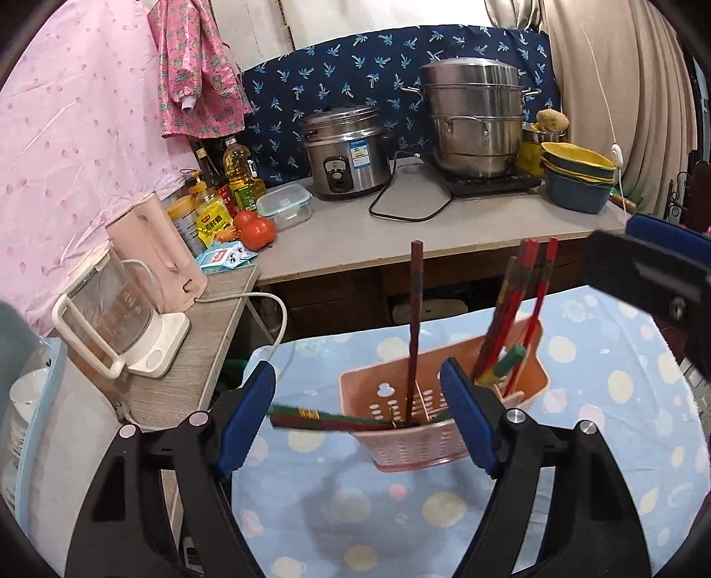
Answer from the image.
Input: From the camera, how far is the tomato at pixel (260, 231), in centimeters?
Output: 62.8 cm.
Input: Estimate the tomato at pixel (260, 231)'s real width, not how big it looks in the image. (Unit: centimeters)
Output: 8.8 cm.
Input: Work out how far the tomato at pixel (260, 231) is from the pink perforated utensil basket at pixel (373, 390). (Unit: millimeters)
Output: 518 mm.
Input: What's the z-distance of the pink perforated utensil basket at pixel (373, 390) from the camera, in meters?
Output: 0.235 m.
